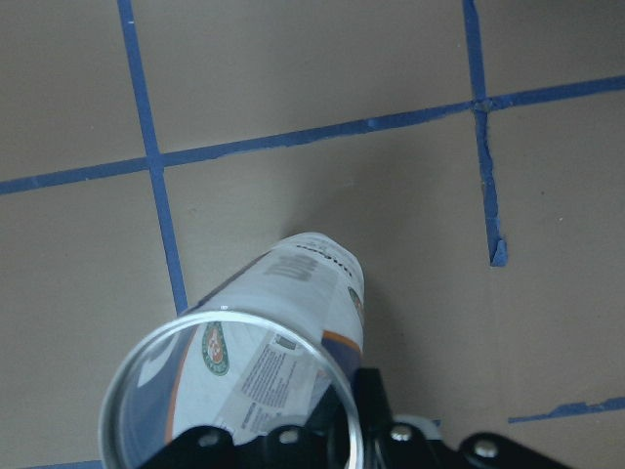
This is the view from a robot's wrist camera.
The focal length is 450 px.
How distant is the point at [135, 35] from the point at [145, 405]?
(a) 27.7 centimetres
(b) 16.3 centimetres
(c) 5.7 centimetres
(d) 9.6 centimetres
(a) 27.7 centimetres
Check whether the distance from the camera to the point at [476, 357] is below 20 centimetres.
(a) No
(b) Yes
(a) No
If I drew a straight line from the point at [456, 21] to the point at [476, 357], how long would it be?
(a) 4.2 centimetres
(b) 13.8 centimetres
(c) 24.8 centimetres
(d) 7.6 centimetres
(c) 24.8 centimetres
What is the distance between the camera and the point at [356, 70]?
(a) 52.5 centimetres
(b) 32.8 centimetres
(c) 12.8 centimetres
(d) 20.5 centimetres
(b) 32.8 centimetres
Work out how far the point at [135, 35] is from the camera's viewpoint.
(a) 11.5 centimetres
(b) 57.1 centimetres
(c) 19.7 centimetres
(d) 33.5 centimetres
(d) 33.5 centimetres
